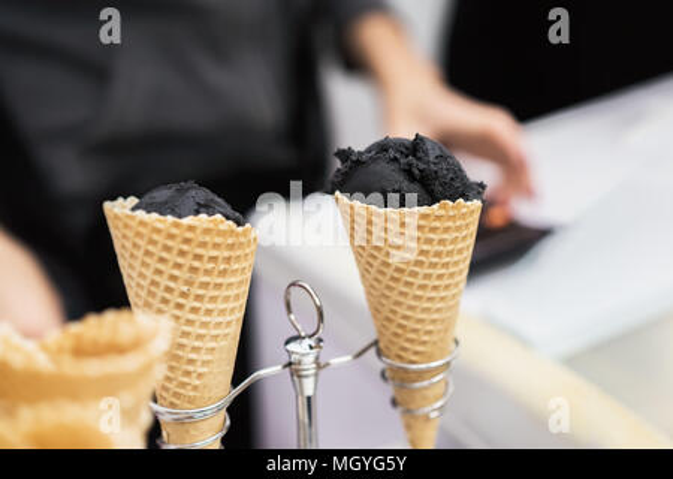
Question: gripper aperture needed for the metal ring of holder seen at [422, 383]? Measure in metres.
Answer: 0.028 m

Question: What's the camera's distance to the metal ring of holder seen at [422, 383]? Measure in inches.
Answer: 16.4 in

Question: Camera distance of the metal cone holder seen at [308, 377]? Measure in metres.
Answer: 0.398 m

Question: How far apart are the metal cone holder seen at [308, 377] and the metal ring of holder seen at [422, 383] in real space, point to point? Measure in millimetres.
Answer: 50 mm

